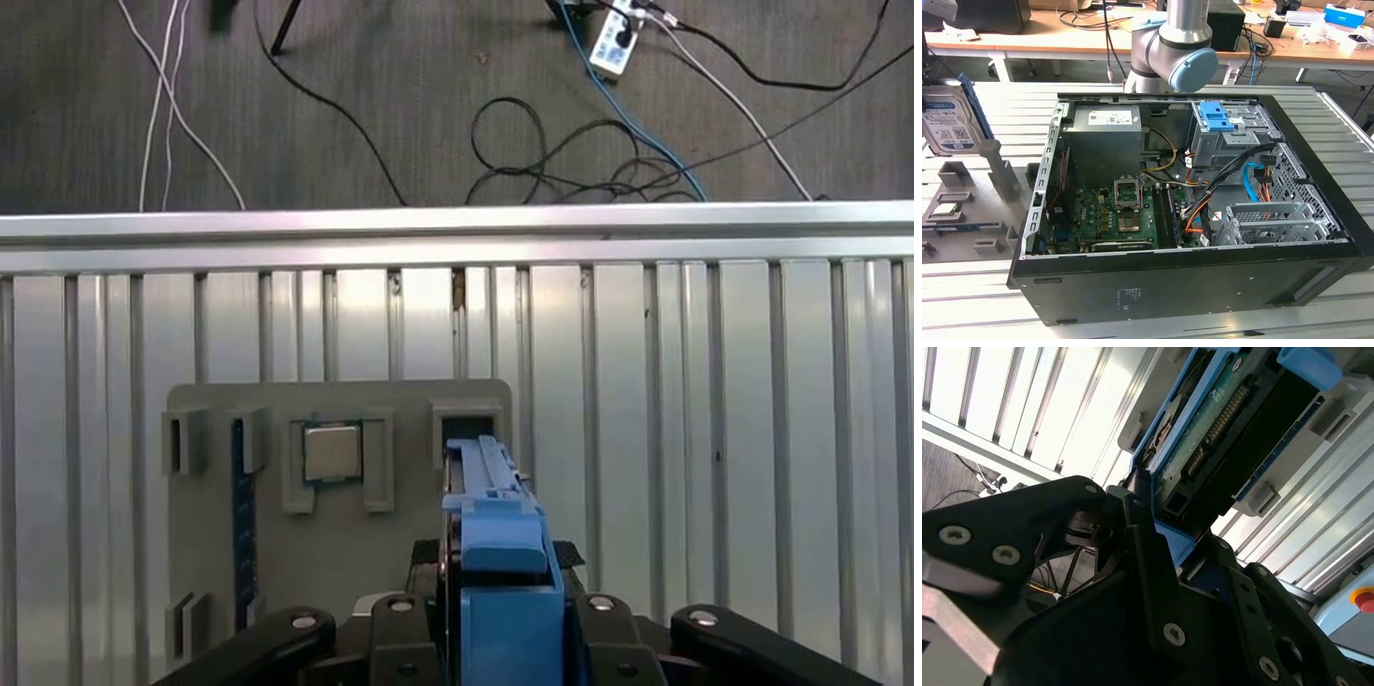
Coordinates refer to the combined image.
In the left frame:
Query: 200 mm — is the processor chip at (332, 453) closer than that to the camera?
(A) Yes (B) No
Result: B
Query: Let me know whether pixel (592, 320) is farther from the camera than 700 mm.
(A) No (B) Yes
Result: A
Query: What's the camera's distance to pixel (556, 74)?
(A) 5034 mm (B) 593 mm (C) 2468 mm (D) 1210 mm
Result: D
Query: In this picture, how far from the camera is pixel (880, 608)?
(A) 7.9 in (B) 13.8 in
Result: B
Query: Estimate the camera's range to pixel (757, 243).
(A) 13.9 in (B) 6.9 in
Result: A
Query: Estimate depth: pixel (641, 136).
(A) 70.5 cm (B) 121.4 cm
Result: B
